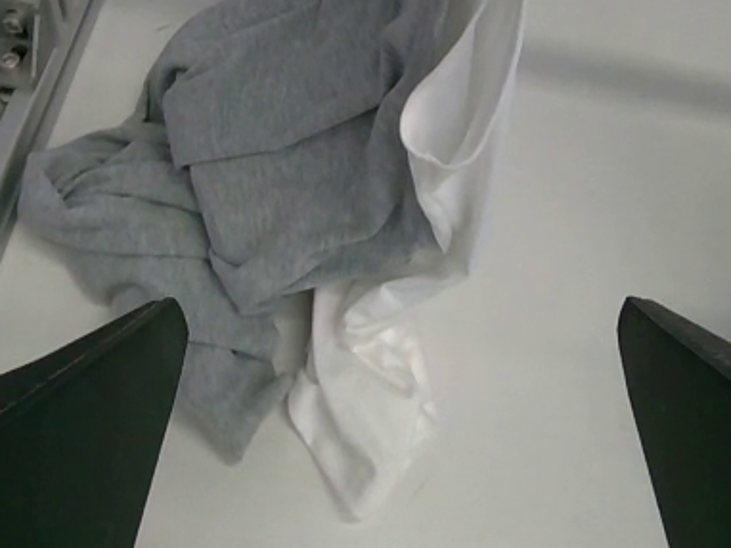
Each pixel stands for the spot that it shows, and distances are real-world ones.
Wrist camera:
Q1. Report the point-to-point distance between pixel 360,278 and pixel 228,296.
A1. Estimated: 73mm.

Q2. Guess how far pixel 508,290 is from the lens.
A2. It's roughly 495mm from the lens.

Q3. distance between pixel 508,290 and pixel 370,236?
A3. About 138mm, straight-line.

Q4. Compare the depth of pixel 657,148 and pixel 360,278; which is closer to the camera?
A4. Looks like pixel 360,278.

